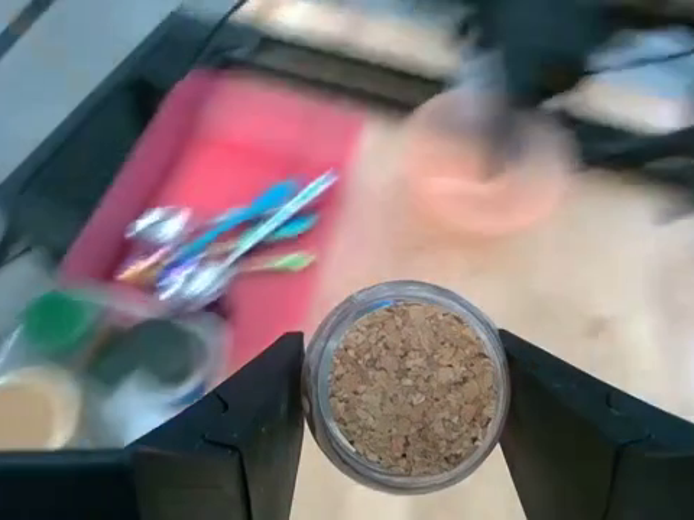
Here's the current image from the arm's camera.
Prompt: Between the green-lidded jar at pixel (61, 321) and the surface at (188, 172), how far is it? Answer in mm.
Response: 234 millimeters.

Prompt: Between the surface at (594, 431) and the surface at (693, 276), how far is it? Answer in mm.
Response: 569 millimeters.

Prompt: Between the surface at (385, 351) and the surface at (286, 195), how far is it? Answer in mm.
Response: 406 millimeters.

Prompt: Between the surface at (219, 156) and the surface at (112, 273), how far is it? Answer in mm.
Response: 166 millimeters.

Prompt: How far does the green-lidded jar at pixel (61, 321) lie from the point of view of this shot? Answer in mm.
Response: 288 millimeters.

